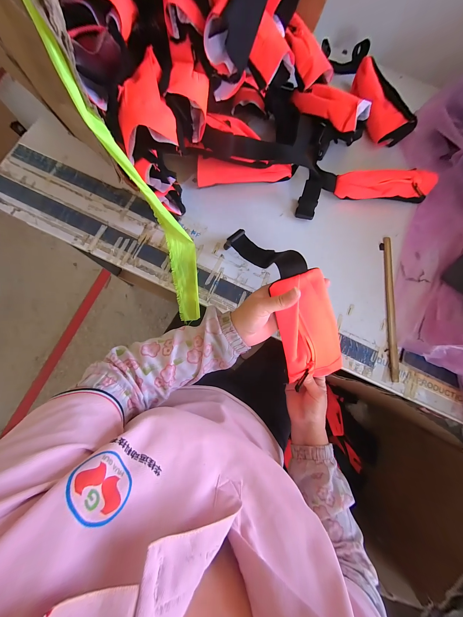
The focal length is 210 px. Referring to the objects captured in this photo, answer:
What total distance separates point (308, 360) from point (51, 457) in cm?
31.7

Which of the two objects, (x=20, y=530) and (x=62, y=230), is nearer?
(x=20, y=530)

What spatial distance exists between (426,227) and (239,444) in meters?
0.647

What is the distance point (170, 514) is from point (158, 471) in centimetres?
3.3

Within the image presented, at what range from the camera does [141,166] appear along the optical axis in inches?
13.43

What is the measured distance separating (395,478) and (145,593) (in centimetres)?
126.3

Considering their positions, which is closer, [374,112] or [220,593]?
[220,593]

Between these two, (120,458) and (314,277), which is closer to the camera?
(120,458)

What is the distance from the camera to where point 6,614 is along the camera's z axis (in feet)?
0.318

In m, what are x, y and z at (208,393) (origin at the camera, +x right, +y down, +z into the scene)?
(-0.045, 0.164, 0.401)

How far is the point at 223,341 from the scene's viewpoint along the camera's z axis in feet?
0.961

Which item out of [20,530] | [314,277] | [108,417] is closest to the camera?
[20,530]

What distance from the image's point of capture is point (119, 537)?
0.142m

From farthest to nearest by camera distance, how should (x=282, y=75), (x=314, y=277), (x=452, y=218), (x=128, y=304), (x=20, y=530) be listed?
(x=128, y=304) → (x=452, y=218) → (x=282, y=75) → (x=314, y=277) → (x=20, y=530)

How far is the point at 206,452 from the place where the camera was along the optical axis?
9.20 inches

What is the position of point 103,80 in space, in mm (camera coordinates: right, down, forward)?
(-198, -353, 322)

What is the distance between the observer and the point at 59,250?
1204 millimetres

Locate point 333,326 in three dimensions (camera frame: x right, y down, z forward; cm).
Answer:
(16.0, 2.9, 32.5)

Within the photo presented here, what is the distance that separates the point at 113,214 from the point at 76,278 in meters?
0.918

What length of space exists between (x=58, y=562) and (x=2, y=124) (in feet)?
6.444

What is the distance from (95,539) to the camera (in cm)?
13.3

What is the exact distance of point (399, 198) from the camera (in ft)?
1.709

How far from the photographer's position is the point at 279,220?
530mm
